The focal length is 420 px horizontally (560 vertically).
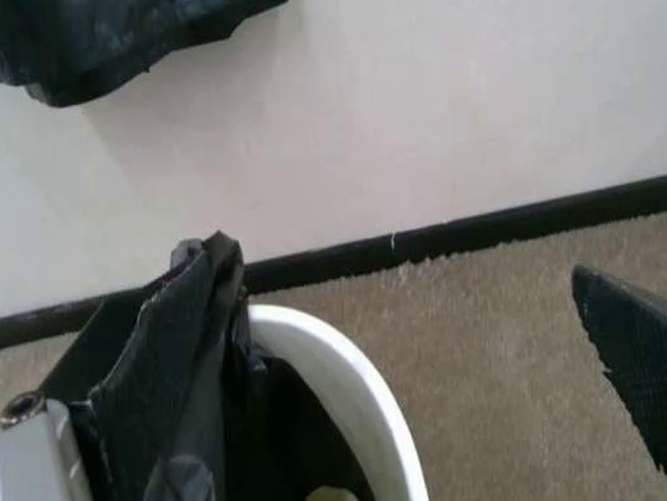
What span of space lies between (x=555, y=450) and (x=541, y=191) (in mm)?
265

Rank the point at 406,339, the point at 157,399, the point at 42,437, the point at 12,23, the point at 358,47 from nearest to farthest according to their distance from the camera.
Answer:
the point at 42,437, the point at 157,399, the point at 12,23, the point at 358,47, the point at 406,339

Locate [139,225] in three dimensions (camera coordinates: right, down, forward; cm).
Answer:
(-27.6, -2.7, 59.3)

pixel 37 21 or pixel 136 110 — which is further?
pixel 136 110

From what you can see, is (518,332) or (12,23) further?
(518,332)

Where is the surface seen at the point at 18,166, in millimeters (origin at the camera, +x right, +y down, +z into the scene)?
(-396, -79, 522)

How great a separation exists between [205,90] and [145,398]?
0.437m

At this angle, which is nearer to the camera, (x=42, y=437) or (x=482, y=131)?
(x=42, y=437)

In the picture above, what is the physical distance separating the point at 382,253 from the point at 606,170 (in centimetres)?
32.5

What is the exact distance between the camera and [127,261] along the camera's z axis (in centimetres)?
63.4

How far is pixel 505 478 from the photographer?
479 mm

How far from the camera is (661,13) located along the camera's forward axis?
1.439ft

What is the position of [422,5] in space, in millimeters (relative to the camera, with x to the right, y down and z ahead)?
(91, -189, 426)

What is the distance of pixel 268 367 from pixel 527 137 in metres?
0.405

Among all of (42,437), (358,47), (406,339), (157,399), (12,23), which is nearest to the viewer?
(42,437)

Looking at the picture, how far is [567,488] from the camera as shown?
46.0 cm

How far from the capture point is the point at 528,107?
0.503 metres

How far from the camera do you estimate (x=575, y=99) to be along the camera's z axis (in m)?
0.497

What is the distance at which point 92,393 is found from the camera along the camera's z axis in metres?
0.069

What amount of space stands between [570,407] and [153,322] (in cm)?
54.7

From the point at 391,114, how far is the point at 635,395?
437mm

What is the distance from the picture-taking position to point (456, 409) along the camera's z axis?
53.2 centimetres

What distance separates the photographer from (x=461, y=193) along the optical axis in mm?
582
